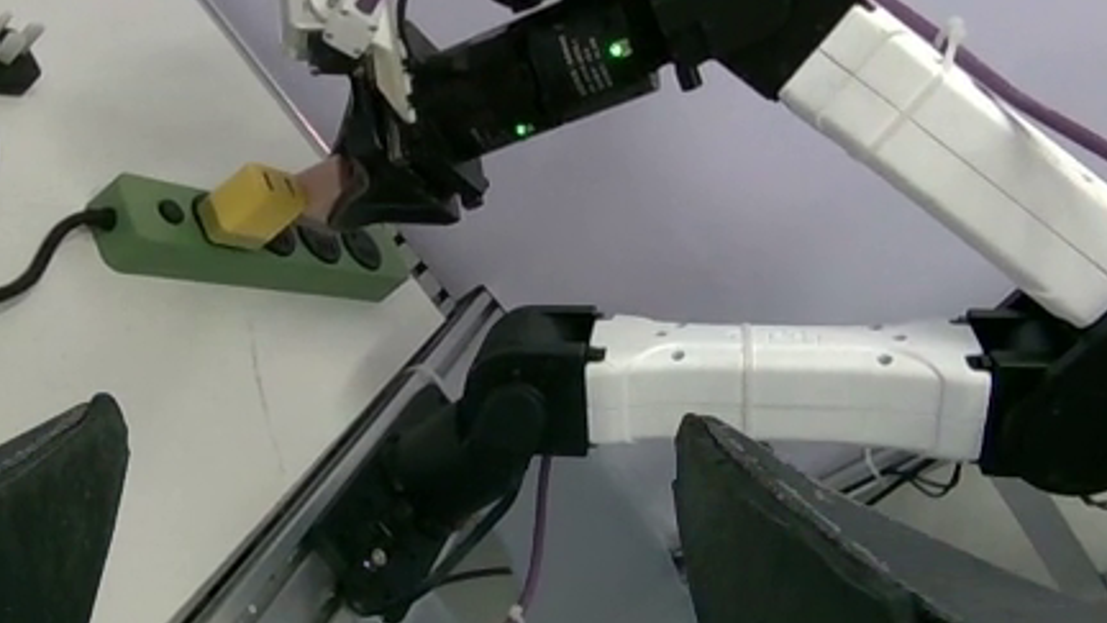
Question: Pushing the yellow plug from its right side in the image, would it travel toward the edge or the middle of the photo?
Answer: the edge

Question: Suppose the yellow plug gets bumped rightward in the photo. Does that move it toward the centre?
Answer: yes

